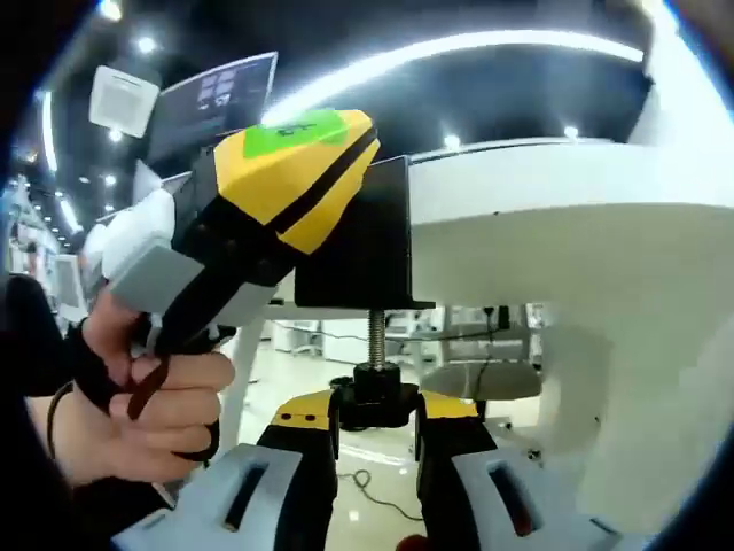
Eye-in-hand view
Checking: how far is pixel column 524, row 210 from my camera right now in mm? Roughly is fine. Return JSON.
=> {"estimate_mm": 63}
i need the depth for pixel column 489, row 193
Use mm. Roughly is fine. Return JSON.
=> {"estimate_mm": 68}
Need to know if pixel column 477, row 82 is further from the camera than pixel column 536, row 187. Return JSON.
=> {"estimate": true}
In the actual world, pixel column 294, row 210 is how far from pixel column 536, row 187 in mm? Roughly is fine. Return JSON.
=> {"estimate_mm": 74}
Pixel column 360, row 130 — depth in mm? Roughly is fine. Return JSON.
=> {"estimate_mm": 62}
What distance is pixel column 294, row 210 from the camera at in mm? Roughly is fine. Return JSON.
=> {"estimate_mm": 66}
